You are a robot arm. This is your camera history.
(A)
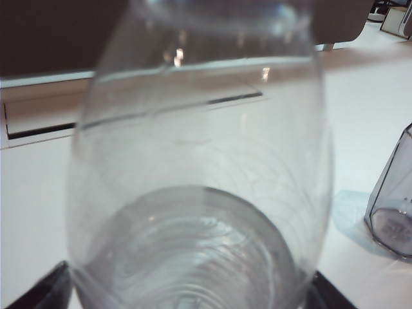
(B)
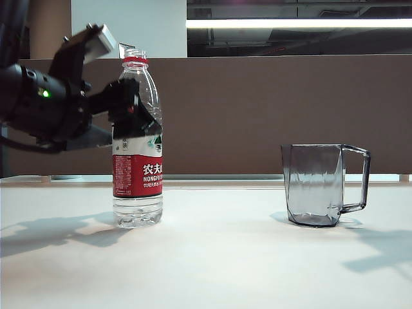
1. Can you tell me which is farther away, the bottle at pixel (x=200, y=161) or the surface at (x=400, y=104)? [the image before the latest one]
the surface at (x=400, y=104)
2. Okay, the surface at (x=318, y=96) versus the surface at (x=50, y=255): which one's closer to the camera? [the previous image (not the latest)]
the surface at (x=50, y=255)
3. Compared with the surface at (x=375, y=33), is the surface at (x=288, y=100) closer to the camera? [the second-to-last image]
yes
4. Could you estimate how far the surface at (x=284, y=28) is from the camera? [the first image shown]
about 60 centimeters
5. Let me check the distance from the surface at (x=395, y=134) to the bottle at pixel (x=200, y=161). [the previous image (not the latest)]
about 31 centimeters
